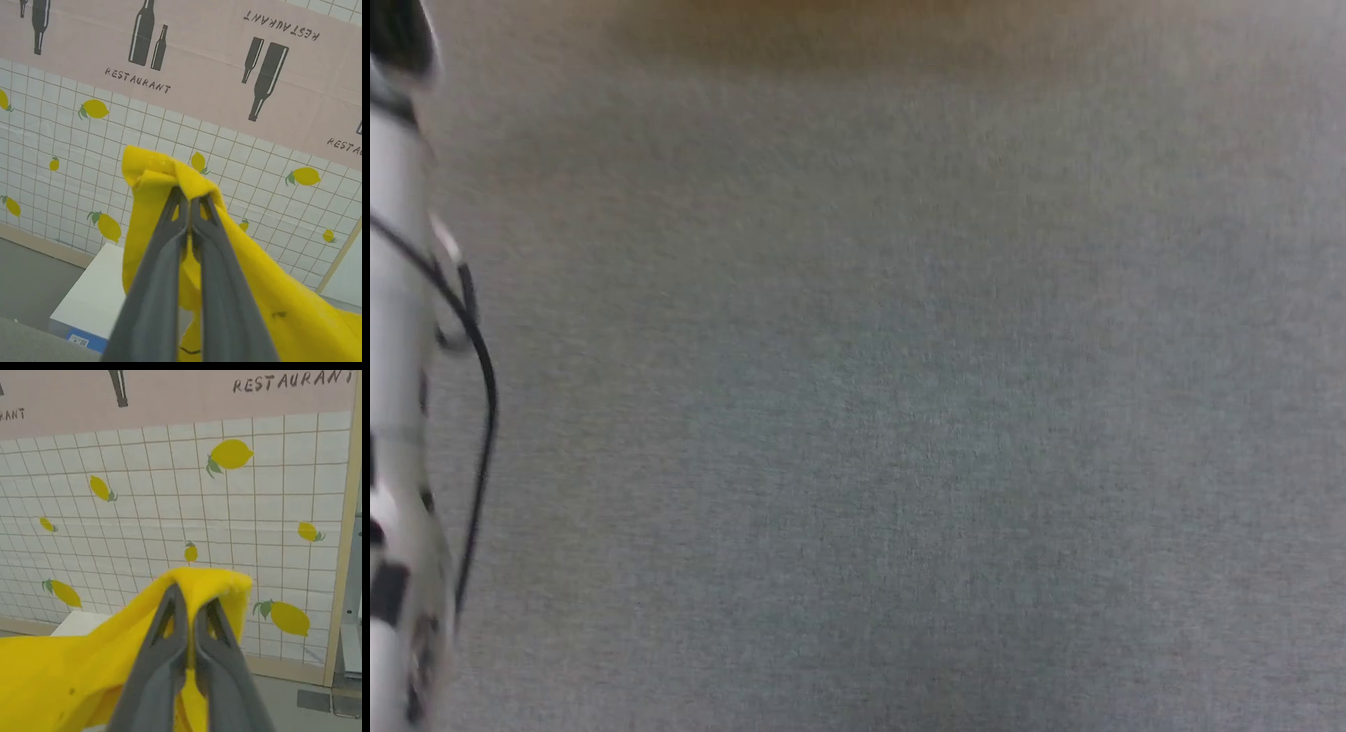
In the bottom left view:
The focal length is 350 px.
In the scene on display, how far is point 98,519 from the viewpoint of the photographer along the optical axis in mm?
766

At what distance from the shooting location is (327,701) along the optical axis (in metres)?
0.765

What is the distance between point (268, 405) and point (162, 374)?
7.14 inches

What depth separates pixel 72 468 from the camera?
0.719m

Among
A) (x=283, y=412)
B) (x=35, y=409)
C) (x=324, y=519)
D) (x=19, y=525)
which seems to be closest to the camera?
(x=283, y=412)

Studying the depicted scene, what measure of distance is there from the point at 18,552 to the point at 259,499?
65.1 cm

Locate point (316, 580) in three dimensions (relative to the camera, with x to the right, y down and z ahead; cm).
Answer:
(26.4, 5.8, 66.4)

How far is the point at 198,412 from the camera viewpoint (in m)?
0.583

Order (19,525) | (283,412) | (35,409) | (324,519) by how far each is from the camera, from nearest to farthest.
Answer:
(283,412), (324,519), (35,409), (19,525)

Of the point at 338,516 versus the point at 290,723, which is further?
the point at 290,723

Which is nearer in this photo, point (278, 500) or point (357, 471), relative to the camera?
point (357, 471)

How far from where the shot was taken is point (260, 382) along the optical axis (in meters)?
0.531

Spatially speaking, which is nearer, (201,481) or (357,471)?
(357,471)

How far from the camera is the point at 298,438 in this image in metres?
0.552

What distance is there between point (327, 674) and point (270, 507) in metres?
0.427

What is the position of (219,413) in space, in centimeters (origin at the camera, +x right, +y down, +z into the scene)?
(6.5, -22.7, 57.3)

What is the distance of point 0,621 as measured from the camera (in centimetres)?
113.3

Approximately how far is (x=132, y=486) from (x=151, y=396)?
17.6cm

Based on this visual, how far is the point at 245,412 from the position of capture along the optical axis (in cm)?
56.0

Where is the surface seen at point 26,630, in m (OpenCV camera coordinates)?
(-0.505, 0.260, 1.110)

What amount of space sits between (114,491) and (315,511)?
15.35 inches

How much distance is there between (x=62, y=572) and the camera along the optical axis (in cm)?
89.9

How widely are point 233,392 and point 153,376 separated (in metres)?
0.138
